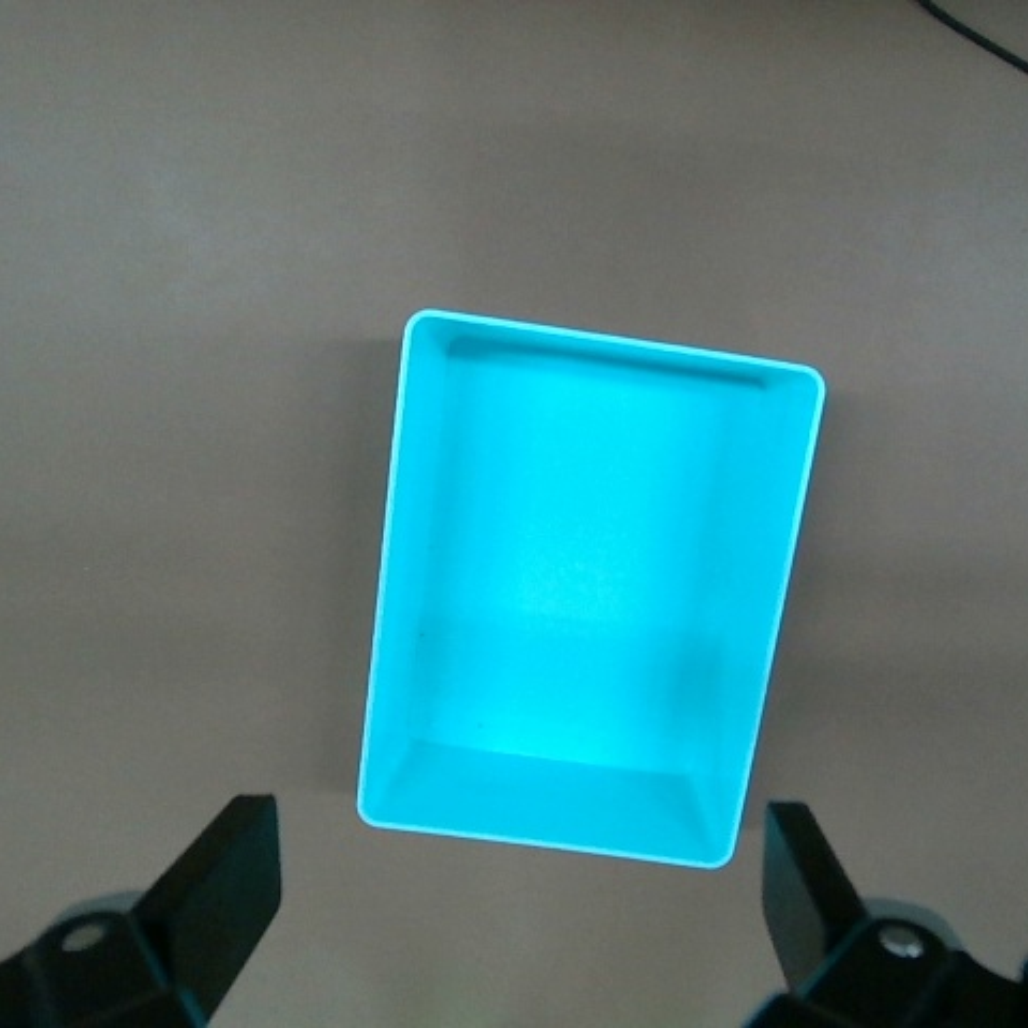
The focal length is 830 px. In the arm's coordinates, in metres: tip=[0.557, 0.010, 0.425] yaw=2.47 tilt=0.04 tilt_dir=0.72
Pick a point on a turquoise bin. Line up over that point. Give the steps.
Turquoise bin: pixel (600, 491)
Spot straight below the gripper: (566, 508)
Error right in the picture ≈ 0.024 m
Error up in the picture ≈ 0.011 m
Picture right, in the arm's axes = (cos(yaw), sin(yaw)) = (cos(2.47), sin(2.47)) = (-0.783, 0.622)
Picture up, in the arm's axes = (-sin(yaw), cos(yaw)) = (-0.622, -0.783)
Move = error right × picture right + error up × picture up = 0.024 × (-0.783, 0.622) + 0.011 × (-0.622, -0.783) = (-0.026, 0.006) m
New position = tip + move = (0.557, 0.010) + (-0.026, 0.006) = (0.531, 0.016) m
Distance to move = √((-0.026)² + 0.006²) = 0.027 m
Already lined up (within 0.02 m)? 0.027 ≥ 0.02, so no
